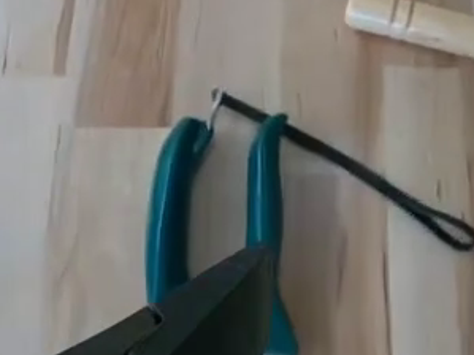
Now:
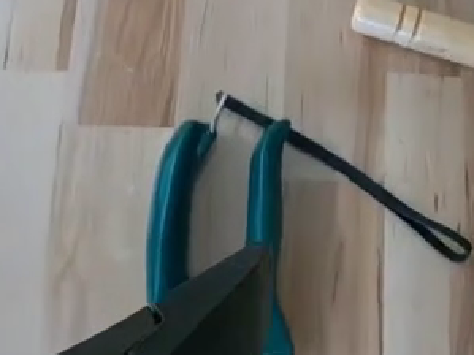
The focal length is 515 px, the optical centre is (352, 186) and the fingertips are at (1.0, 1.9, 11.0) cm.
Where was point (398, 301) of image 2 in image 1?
[404, 295]
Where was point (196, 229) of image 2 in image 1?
[196, 227]
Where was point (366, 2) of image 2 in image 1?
out of view
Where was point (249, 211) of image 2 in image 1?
[249, 207]
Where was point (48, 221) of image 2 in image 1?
[46, 223]
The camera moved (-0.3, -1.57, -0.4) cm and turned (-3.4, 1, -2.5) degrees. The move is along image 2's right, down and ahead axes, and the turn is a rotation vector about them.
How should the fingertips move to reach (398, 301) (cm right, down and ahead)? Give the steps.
Match in image 1: (404, 295)
Lens distortion: small
Corrected for the turn = (404, 295) rotated by (3.4, -1, 2.5) degrees = (390, 265)
Shift in y = 265 - 301 = -36 px
Pixels from centre = 265 - 186 = 79 px
Depth = (focal length * move down - pixels from centre * move ahead) / shift = (515 * (-1.57) - 79 * (-0.4)) / (-36) = (-808.55 - (-31.6)) / (-36) = -776.95 / (-36) = 21.6 cm
Right of the camera = (x - centre x) * depth / focal length = (398 - 352) * 21.6 / 515 = 1.9 cm
Down from the camera = (y - centre y) * depth / focal length = (301 - 186) * 21.6 / 515 = 4.8 cm
From the fingertips = (right, down, depth) - fingertips = (1.9, 4.8, 21.6) - (1.0, 1.9, 11.0) = (0.9, 2.9, 10.6) cm
Between the fingers? no
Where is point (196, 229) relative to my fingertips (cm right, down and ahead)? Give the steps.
Match in image 1: (196, 227)
Lens distortion: small
Corrected for the turn = (196, 227) rotated by (3.4, -1, 2.5) degrees = (186, 189)
Shift in y = 189 - 229 = -40 px
Pixels from centre = 189 - 186 = 3 px
Depth = (focal length * move down - pixels from centre * move ahead) / shift = (515 * (-1.57) - 3 * (-0.4)) / (-40) = (-808.55 - (-1.2)) / (-40) = -807.35 / (-40) = 20.2 cm
Right of the camera = (x - centre x) * depth / focal length = (196 - 352) * 20.2 / 515 = -6.1 cm
Down from the camera = (y - centre y) * depth / focal length = (229 - 186) * 20.2 / 515 = 1.7 cm
From the fingertips = (right, down, depth) - fingertips = (-6.1, 1.7, 20.2) - (1.0, 1.9, 11.0) = (-7.1, -0.2, 9.2) cm
Between the fingers? no
